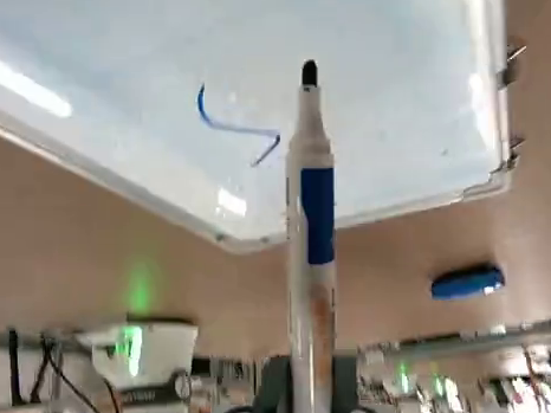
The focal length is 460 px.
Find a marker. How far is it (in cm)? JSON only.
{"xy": [311, 283], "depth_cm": 13.3}
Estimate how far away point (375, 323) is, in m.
1.085
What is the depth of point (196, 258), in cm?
55.5
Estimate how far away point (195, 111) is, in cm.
28.8
